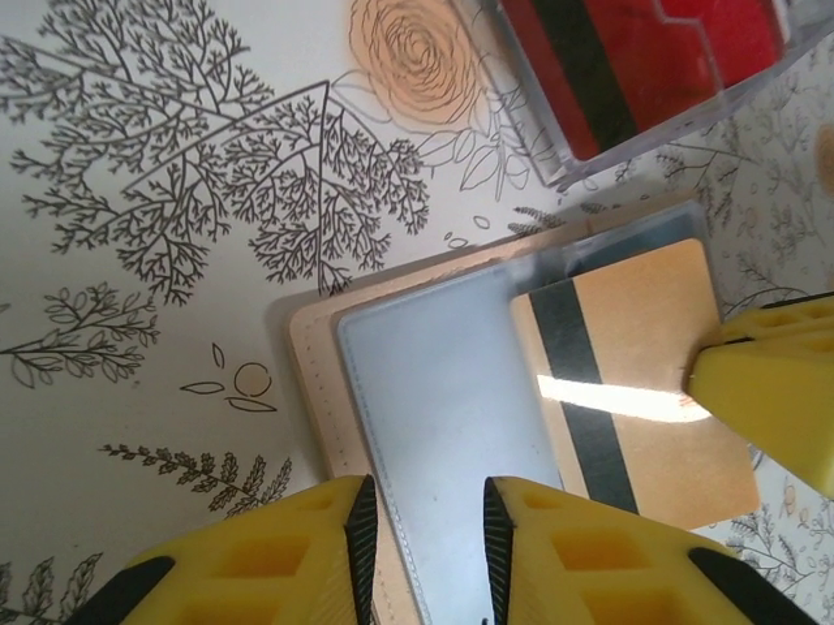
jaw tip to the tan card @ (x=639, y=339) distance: 3 in
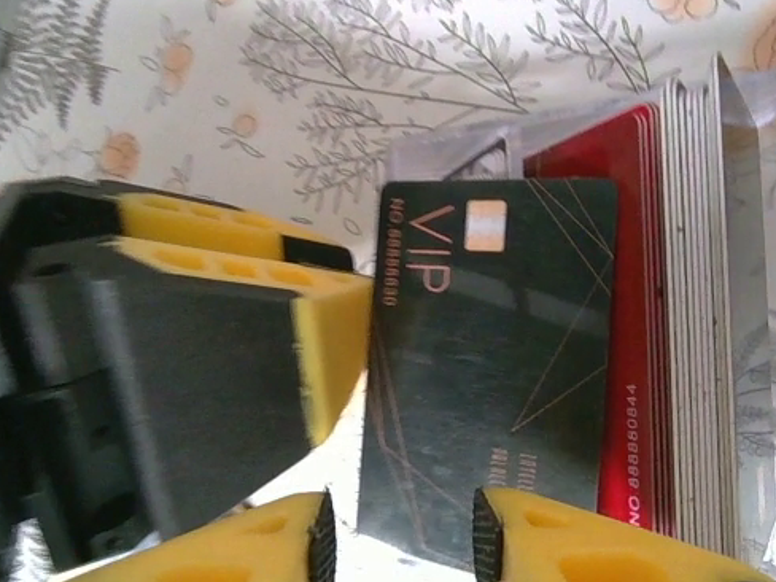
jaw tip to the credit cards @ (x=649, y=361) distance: 2 in
